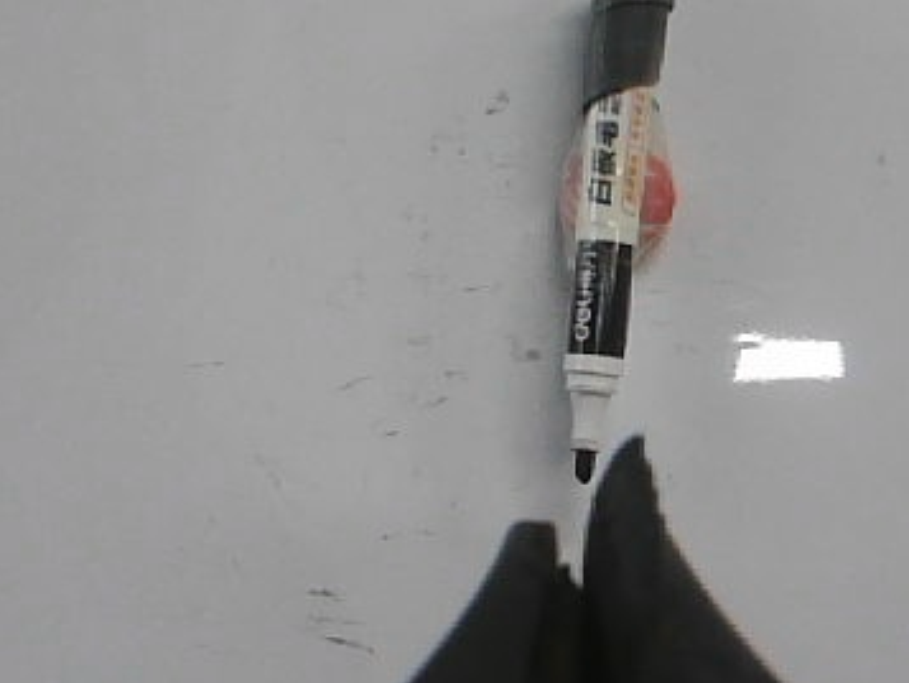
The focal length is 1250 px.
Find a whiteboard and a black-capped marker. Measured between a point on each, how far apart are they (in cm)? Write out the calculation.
Whiteboard: at (161, 151), depth: about 33.8 cm
Black-capped marker: at (614, 202), depth: about 30.3 cm
Gap in the image plane: about 12.3 cm
Depth gap = 33.8 - 30.3 = 3.5 cm
Distance = sqrt(gap in the image plane^2 + depth gap^2) = sqrt(12.3^2 + 3.5^2) = 12.8 cm
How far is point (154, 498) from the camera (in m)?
0.326
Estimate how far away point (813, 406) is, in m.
0.321
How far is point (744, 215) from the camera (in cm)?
32.8
